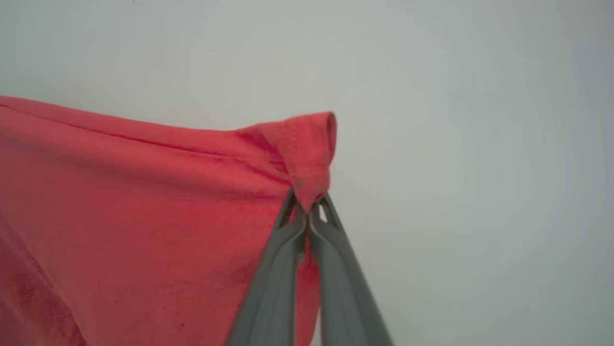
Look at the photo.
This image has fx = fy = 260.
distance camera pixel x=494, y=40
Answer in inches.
10.9 inches
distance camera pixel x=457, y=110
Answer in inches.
11.2 inches
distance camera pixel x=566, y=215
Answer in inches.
11.8 inches
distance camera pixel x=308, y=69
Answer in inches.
12.7 inches
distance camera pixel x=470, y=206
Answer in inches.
11.9 inches
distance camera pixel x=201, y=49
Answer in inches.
13.2 inches
